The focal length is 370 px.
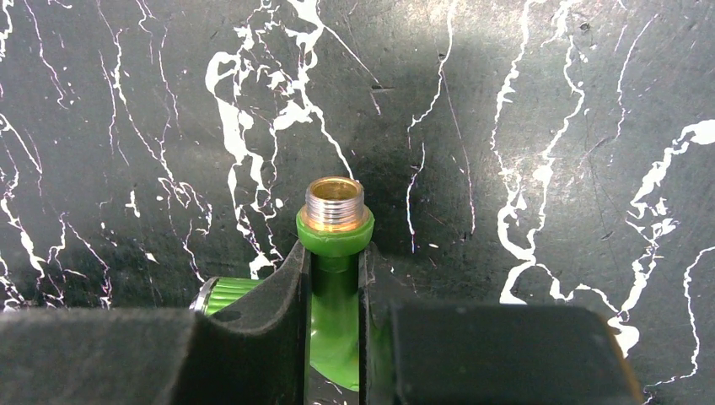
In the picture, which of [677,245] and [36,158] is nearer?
[677,245]

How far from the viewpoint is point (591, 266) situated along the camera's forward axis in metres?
0.161

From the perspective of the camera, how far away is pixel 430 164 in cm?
16.1

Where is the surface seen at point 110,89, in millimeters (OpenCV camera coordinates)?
(-125, -59, 183)

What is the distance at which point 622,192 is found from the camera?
147 millimetres

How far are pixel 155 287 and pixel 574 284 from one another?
23.7cm

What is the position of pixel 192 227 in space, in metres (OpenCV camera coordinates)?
(-0.093, 0.012, 0.204)

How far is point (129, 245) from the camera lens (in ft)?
0.724

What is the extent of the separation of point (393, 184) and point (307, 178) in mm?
42

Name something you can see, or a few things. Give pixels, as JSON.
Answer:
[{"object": "water faucet", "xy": [335, 245]}]

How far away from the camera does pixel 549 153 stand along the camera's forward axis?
148mm

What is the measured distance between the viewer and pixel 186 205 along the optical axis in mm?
199

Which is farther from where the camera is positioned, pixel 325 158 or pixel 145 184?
pixel 145 184

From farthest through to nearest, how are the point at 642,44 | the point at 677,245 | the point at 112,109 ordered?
the point at 112,109 > the point at 677,245 > the point at 642,44

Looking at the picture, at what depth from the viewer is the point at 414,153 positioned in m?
0.161

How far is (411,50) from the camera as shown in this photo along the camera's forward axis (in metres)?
0.145

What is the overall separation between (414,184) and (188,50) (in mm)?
120

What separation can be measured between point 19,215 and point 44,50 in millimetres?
115
